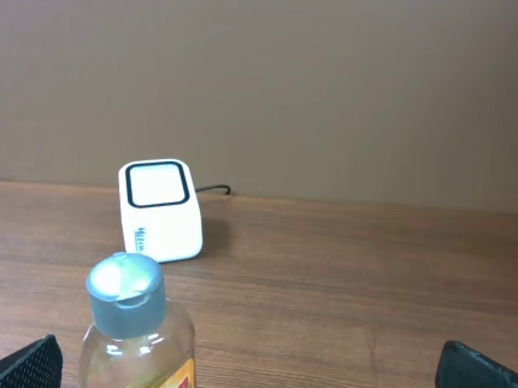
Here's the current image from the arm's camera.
Suppose the white scanner and the yellow bottle near (136, 363) were aligned directly in front of the lens, one behind the other. Which would hide the other, the white scanner or the yellow bottle near (136, 363)?
[A] the yellow bottle
[B] the white scanner
A
In a depth map coloured red for near and blue for far, would the white scanner be redder than the yellow bottle near (136, 363)?
[A] no
[B] yes
A
Hit the white scanner sideways toward the farthest side edge of the frame. Which way is that, right or left?
[A] left
[B] right
B
Of the two sideways gaps around the white scanner, is the gap to the left border the larger one?
[A] no
[B] yes
A
To turn away from the yellow bottle near (136, 363), should the wrist camera pan left or right?
[A] left
[B] right
B
